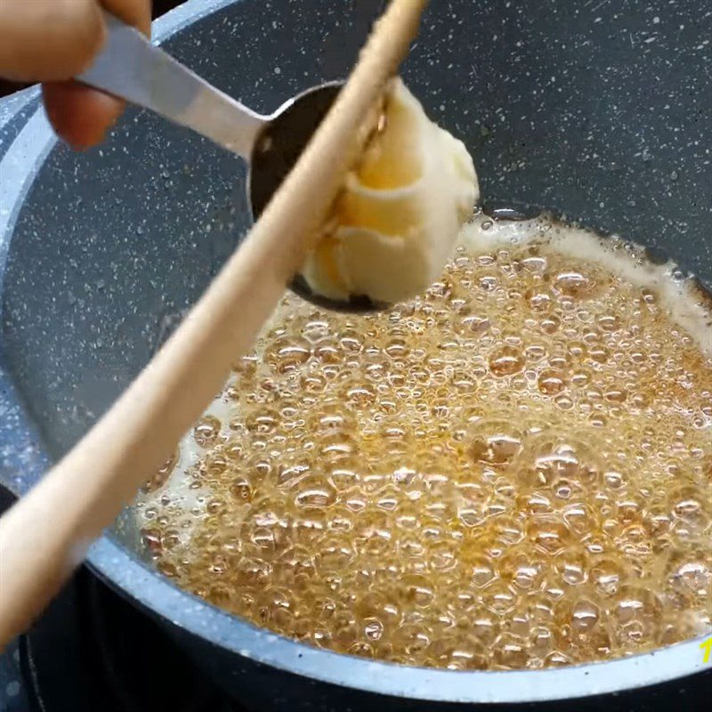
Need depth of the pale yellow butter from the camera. 0.311 metres.
